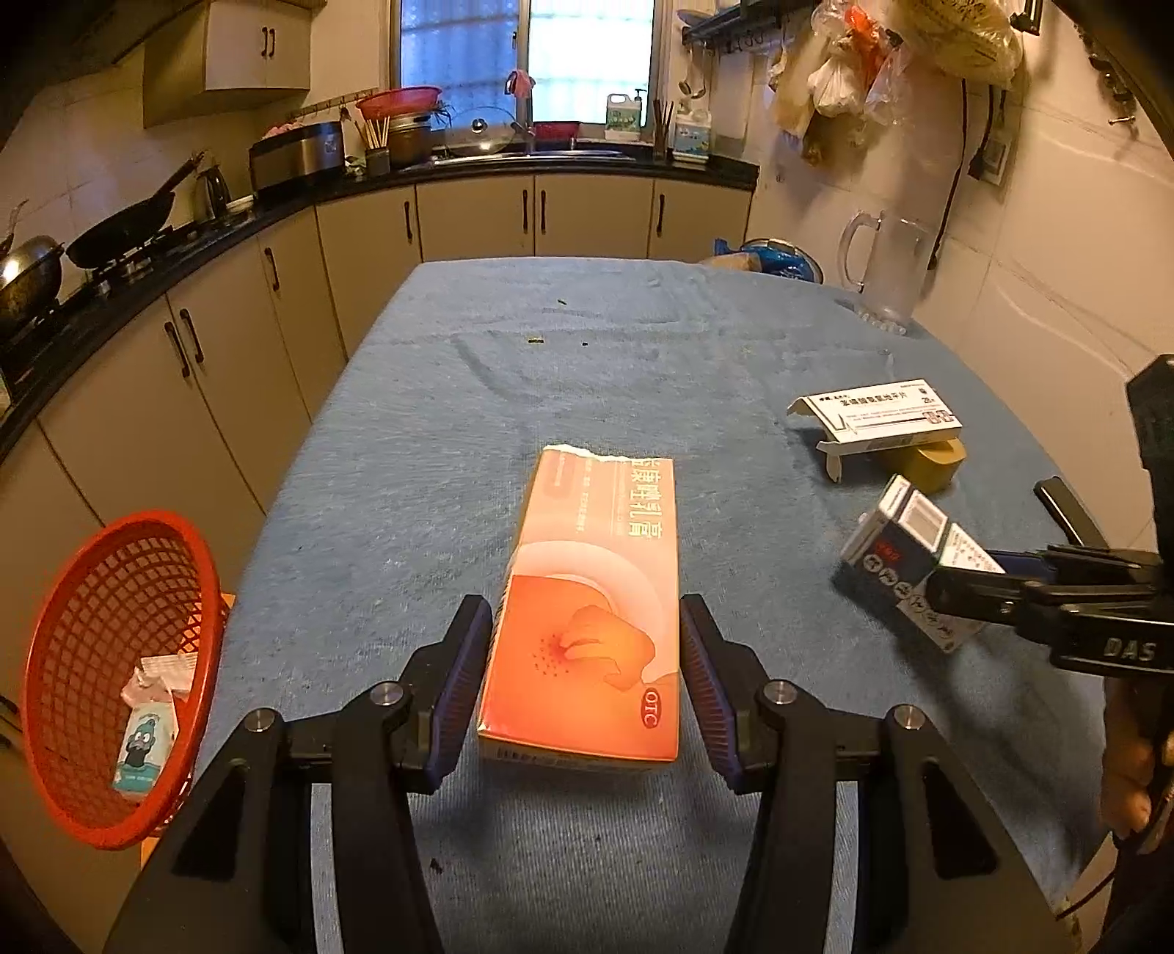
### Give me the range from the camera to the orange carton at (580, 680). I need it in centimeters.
About 9.9 cm.

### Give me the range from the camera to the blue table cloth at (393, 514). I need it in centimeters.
About 20.5 cm.

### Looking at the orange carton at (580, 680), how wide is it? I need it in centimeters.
About 4.5 cm.

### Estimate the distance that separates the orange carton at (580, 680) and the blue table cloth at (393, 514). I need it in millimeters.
About 144 mm.

